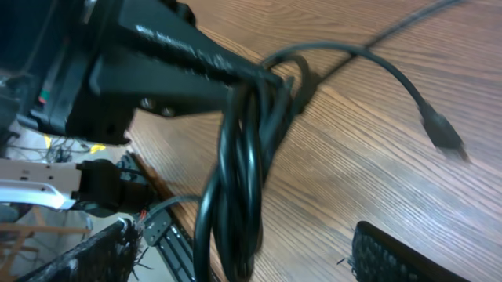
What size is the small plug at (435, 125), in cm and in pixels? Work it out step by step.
True span ≈ 8.1 cm
Edge pixels: (421, 107), (459, 156)
Span in the image = √((459 - 421)² + (156 - 107)²) = 62 px
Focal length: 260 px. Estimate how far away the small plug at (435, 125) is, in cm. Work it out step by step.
Depth = focal length · true span / span in the image = 260 · 8.1 / 62 = 34.0 cm
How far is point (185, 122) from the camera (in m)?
0.58
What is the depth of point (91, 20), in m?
0.11
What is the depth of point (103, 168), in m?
0.43
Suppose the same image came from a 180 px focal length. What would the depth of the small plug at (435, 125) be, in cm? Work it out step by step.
Depth = focal length · true span / span in the image = 180 · 8.1 / 62 = 23.5 cm
